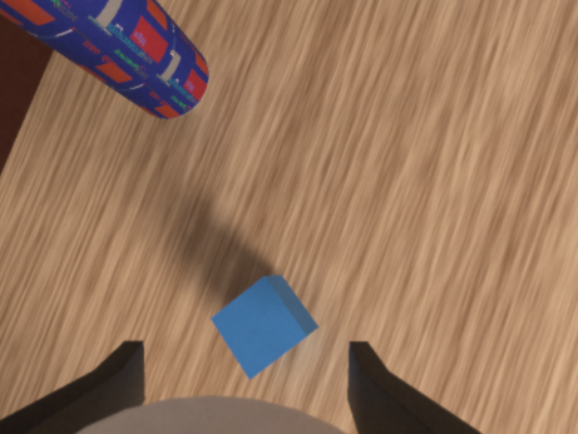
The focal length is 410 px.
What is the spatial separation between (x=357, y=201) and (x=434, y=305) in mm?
69

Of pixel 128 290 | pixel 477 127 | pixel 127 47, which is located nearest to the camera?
pixel 127 47

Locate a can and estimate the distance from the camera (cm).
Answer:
(102, 30), 17.7 cm

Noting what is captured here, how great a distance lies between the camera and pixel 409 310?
0.720 ft

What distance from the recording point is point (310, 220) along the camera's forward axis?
0.238 meters

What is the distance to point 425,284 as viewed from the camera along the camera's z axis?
219mm

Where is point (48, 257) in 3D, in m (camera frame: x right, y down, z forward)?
(-0.164, 0.028, 0.277)

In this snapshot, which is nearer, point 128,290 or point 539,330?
point 539,330

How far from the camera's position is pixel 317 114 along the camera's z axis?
9.69 inches

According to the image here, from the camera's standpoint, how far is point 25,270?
280 mm

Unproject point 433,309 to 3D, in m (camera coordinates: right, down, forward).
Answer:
(0.076, 0.048, 0.217)

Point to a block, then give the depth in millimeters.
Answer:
[263, 324], 200 millimeters

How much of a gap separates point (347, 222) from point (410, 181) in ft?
0.137

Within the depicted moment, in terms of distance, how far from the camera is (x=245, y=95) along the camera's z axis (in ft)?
0.850

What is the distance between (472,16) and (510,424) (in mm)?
218

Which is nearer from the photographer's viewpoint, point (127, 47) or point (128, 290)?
point (127, 47)

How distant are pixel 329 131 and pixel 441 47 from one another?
0.080 meters

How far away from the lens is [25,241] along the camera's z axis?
0.284 m

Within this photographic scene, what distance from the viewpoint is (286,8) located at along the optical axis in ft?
0.856
